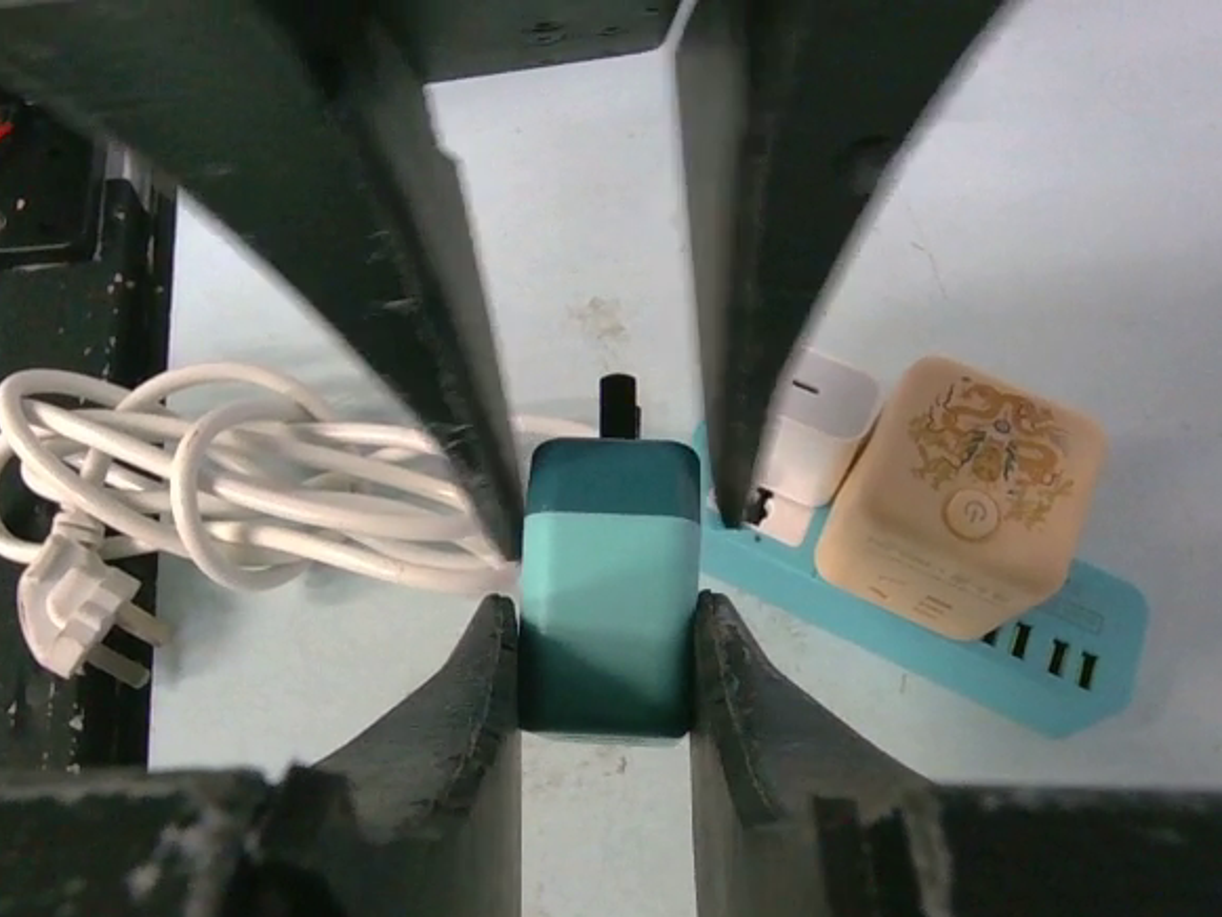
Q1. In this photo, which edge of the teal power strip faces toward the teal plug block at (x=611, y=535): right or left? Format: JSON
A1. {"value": "left"}

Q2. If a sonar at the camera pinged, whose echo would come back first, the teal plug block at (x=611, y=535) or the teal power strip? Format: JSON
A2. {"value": "the teal plug block"}

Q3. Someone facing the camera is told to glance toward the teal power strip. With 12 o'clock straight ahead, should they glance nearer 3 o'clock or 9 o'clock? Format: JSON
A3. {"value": "9 o'clock"}

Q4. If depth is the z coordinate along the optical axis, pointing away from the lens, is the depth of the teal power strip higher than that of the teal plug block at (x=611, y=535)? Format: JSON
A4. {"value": "yes"}

